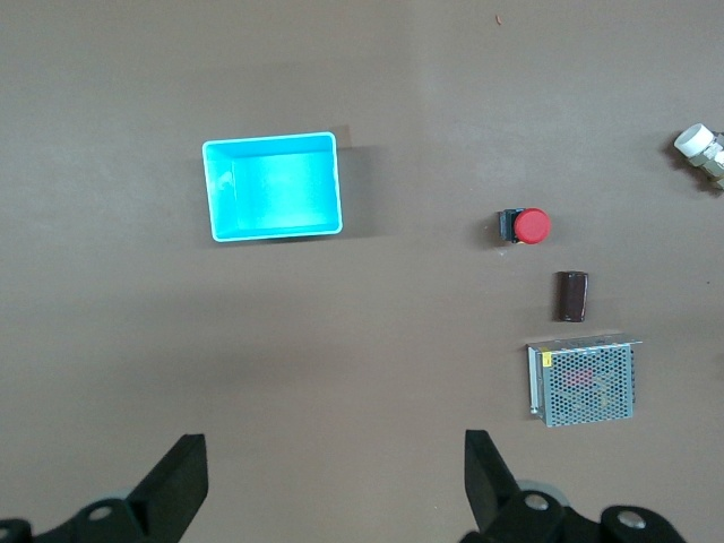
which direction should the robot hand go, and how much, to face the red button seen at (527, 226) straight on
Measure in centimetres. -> Right by 18.6 cm and up by 8.8 cm
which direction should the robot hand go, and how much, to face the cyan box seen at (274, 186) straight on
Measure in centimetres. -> Left by 10.4 cm and up by 14.0 cm
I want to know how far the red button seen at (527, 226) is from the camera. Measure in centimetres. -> 47.5 cm
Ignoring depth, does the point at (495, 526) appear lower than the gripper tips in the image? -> Yes
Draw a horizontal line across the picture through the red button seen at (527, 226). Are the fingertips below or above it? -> Below
